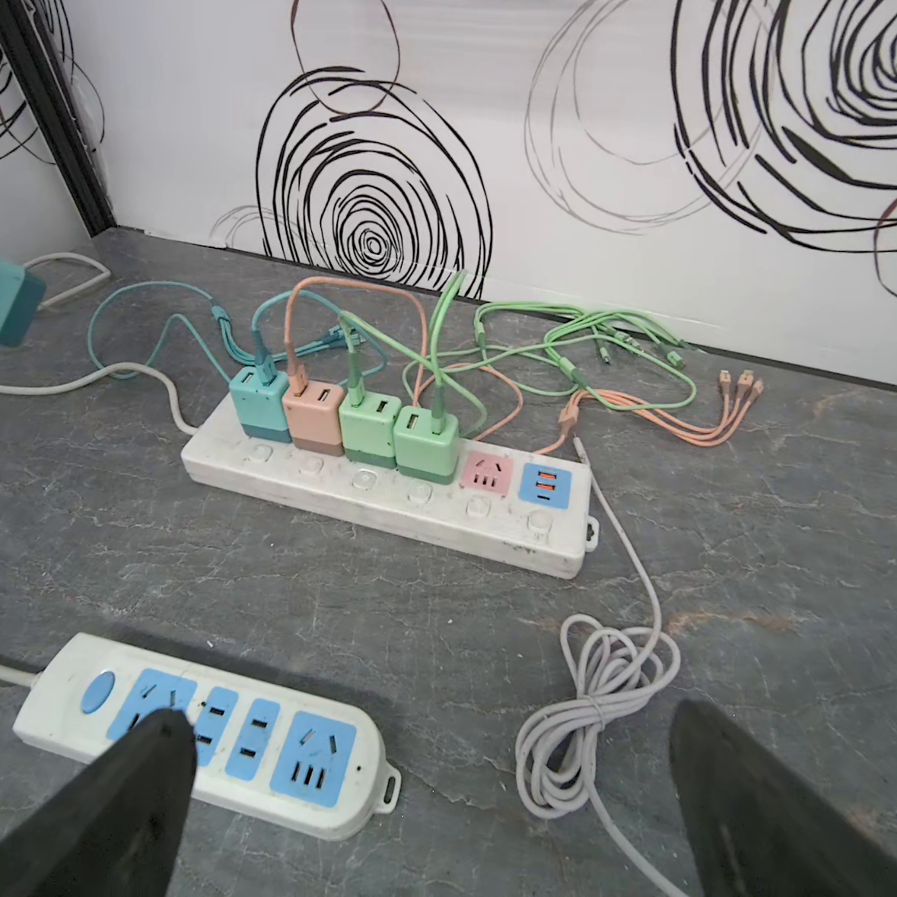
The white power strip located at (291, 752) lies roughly 19.5 cm from the fingertips.
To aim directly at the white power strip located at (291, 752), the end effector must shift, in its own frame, down.
